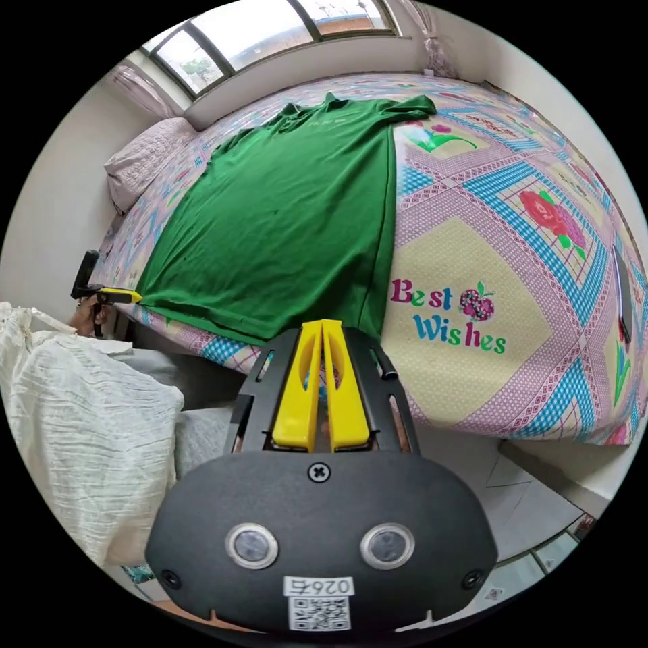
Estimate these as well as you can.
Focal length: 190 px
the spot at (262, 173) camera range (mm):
330
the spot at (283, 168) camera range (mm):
311
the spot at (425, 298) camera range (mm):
196
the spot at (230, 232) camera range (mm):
307
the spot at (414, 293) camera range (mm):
200
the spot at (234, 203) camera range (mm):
330
